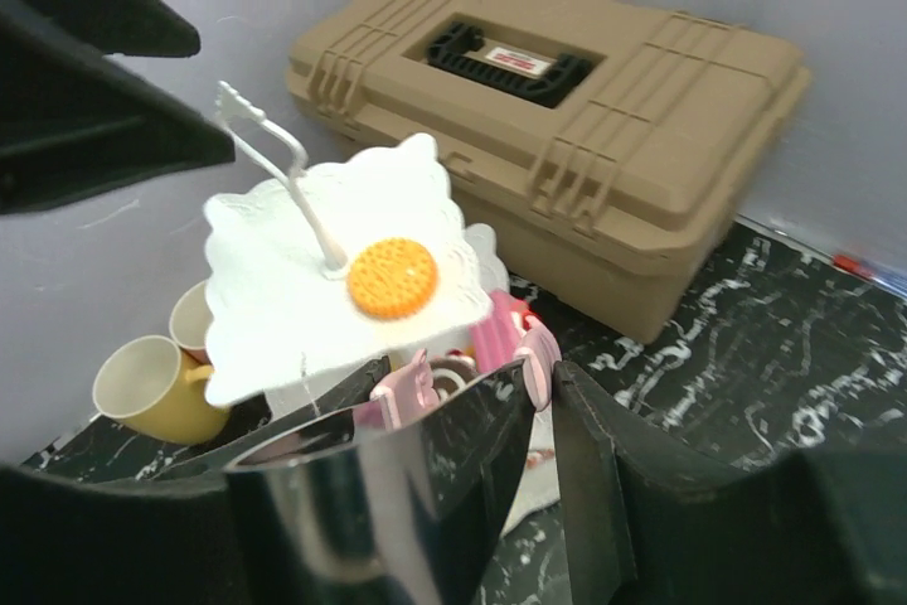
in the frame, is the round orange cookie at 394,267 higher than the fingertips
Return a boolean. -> True.
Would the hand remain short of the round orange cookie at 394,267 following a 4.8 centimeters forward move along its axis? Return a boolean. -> True
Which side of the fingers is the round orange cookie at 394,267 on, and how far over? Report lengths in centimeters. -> Should be 4.5 centimeters to the left.
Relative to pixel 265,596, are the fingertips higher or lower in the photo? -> In the photo, the fingertips appear higher than pixel 265,596.
